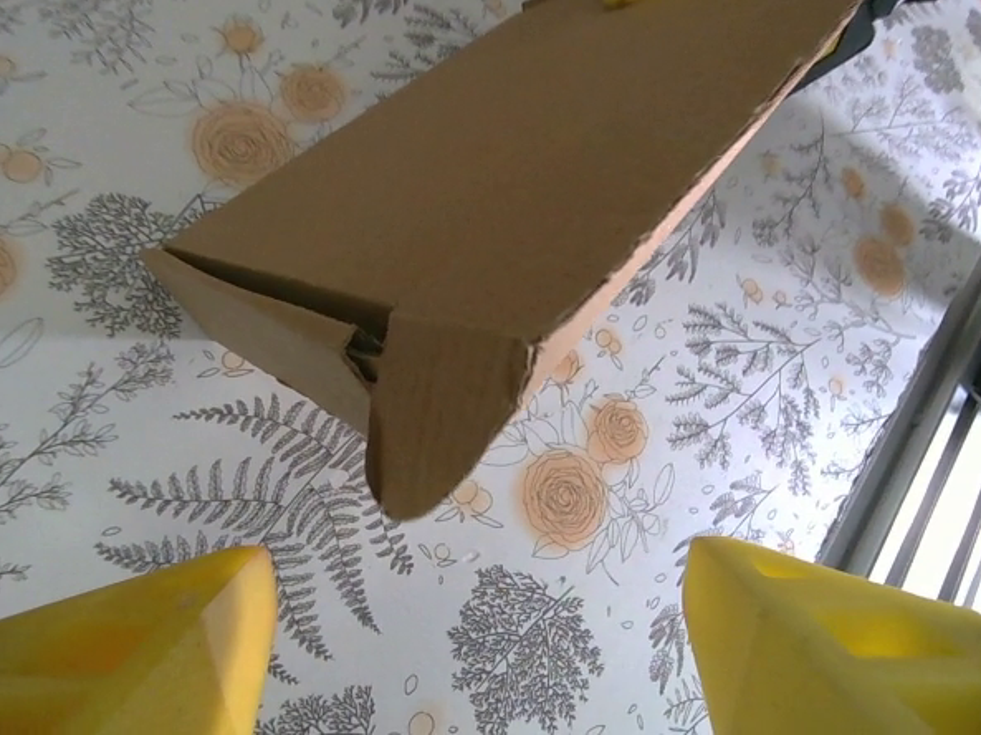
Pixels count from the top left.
| lateral and vertical fingertip move to the pale floral cloth located at (123, 81) | Left: 6 in, up: 2 in. |
| the cardboard located at (414, 272) offset from the fingertips along pointing direction | 2 in. |
| gripper advance to level with the pale floral cloth located at (123, 81) | 8 in. |
| Vertical TCP aim correction toward the cardboard located at (414, 272) (wrist cam) | Up. |
| the cardboard located at (414, 272) left-right relation to gripper | Left. |
